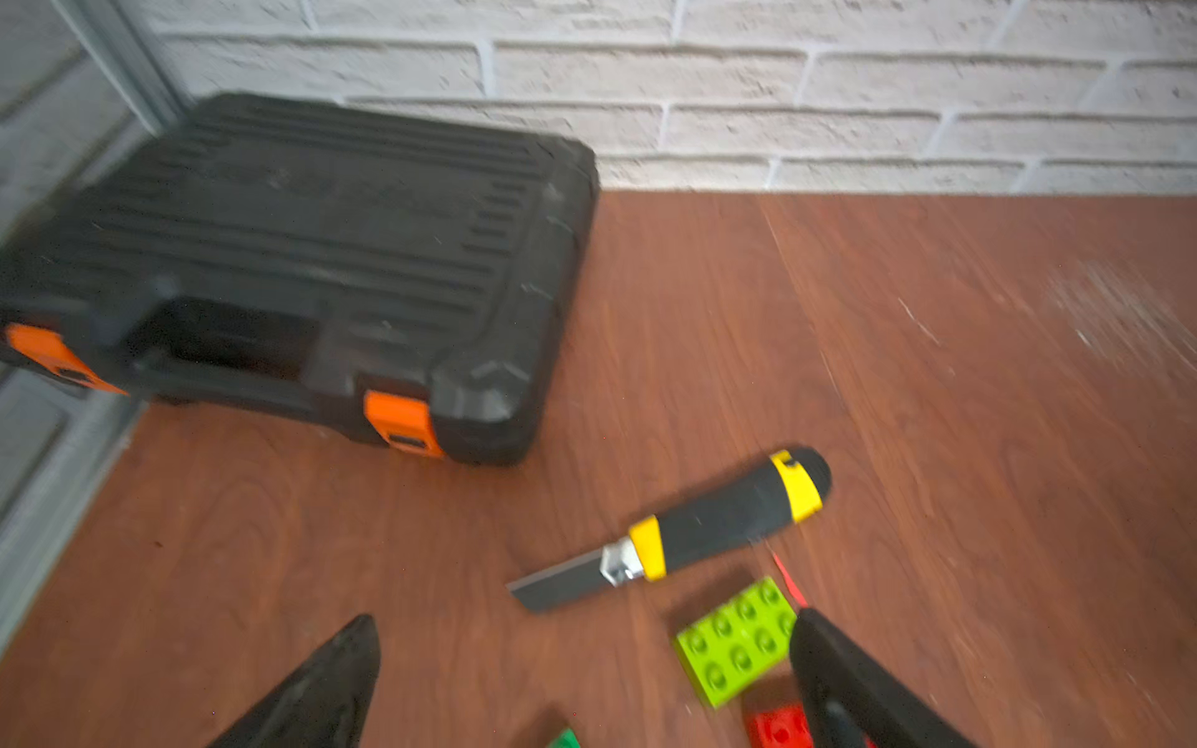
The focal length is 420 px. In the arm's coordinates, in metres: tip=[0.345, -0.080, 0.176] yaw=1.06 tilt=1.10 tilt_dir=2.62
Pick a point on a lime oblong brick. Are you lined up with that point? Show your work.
Lime oblong brick: at (734, 641)
Spot straight below the gripper: (583, 676)
Error right in the image ≈ 0.079 m
Error up in the image ≈ 0.013 m
Image right, in the arm's axes = (cos(yaw), sin(yaw)) = (cos(1.06), sin(1.06)) = (0.489, 0.872)
Image up, in the arm's axes = (-sin(yaw), cos(yaw)) = (-0.872, 0.489)
Move = error right · image right + error up · image up = 0.079 · (0.489, 0.872) + 0.013 · (-0.872, 0.489) = (0.027, 0.075) m
Goal = tip + move = (0.345, -0.080) + (0.027, 0.075) = (0.372, -0.005) m
Distance to move = √(0.027² + 0.075²) = 0.080 m
Lined up (within 0.02 m)? 0.080 ≥ 0.02, so no
